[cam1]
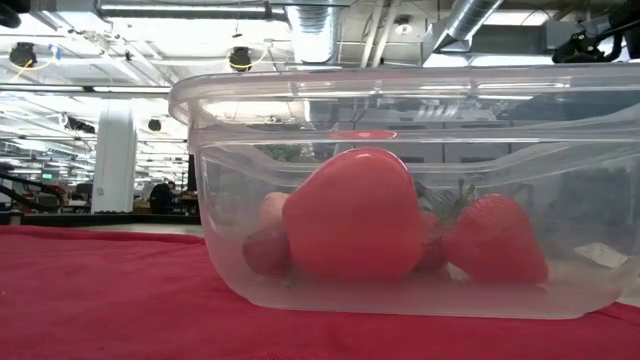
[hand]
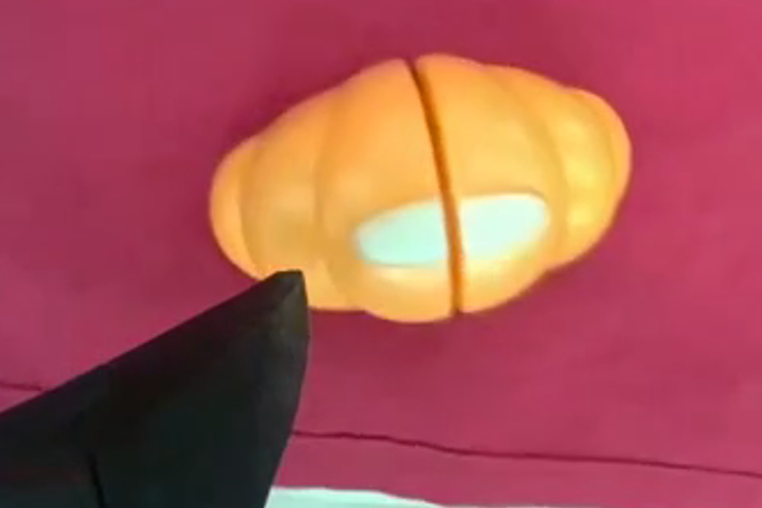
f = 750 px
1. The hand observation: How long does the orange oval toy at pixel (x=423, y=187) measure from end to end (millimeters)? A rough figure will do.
69
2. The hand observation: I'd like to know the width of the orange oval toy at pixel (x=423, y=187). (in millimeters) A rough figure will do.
43
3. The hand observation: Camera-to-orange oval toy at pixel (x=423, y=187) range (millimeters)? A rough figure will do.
112
